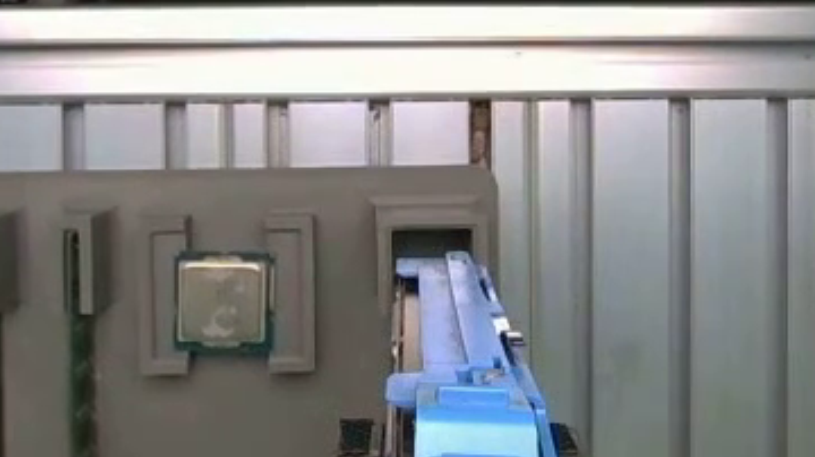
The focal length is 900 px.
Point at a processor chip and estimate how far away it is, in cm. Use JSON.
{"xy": [222, 299], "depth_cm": 32.9}
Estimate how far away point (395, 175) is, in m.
0.346
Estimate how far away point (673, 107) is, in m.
0.357
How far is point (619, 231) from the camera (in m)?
0.356
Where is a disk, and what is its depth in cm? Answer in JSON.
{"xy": [456, 333], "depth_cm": 19.3}
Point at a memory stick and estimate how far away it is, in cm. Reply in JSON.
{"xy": [78, 392], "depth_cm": 32.2}
